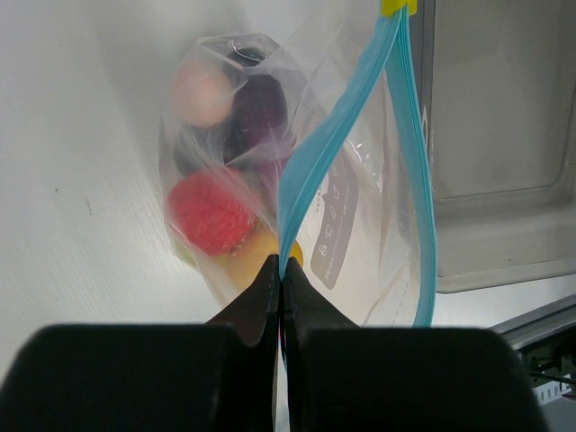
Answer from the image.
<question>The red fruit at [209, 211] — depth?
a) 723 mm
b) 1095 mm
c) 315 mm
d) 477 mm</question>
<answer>c)</answer>
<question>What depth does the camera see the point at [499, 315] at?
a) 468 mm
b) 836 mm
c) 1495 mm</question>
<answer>a)</answer>
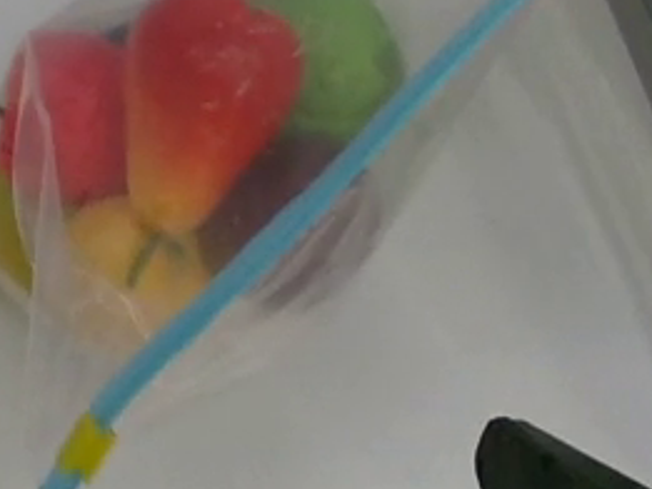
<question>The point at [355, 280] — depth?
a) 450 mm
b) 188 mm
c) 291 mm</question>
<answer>a)</answer>
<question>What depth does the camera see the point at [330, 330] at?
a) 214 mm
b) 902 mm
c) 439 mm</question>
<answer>c)</answer>
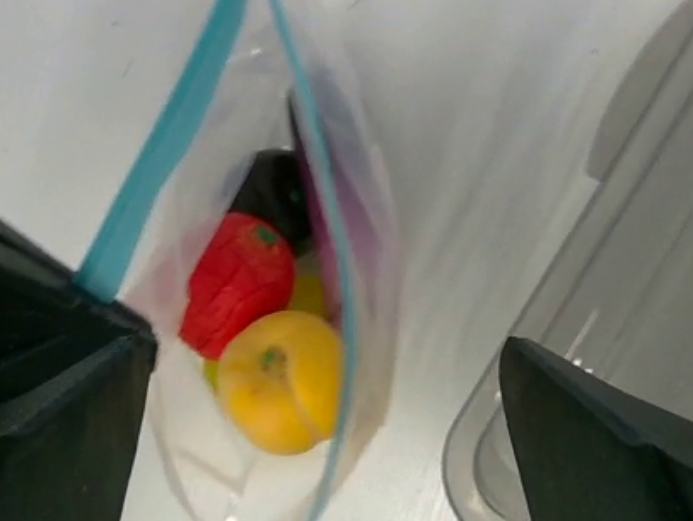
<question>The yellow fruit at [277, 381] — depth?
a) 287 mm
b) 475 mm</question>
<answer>a)</answer>
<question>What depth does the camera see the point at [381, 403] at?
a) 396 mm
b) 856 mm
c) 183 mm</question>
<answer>a)</answer>
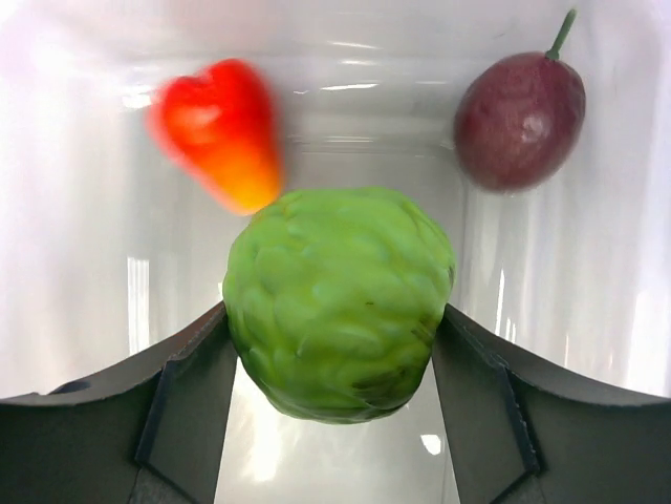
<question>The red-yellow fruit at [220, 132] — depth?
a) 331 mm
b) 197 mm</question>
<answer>b)</answer>
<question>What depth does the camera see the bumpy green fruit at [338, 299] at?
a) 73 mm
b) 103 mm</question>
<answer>b)</answer>
